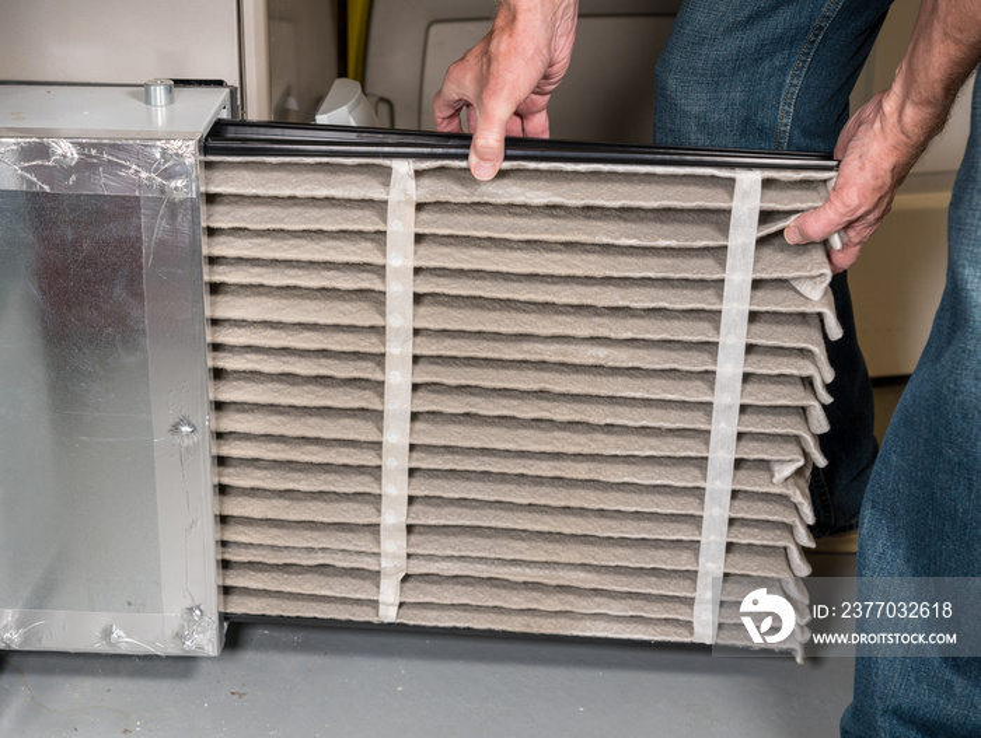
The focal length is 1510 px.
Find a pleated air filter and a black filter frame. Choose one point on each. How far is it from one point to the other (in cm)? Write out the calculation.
Pleated air filter: at (515, 387), depth ≈ 121.2 cm
Black filter frame: at (457, 147), depth ≈ 116.0 cm
Gap across the image ≈ 19.0 cm
Depth gap = 121.2 - 116.0 = 5.2 cm
Total distance = √(gap across the image² + depth gap²) = √(19.0² + 5.2²) = 19.7 cm
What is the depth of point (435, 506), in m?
1.260
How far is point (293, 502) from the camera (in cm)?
126.1
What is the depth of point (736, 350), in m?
1.195
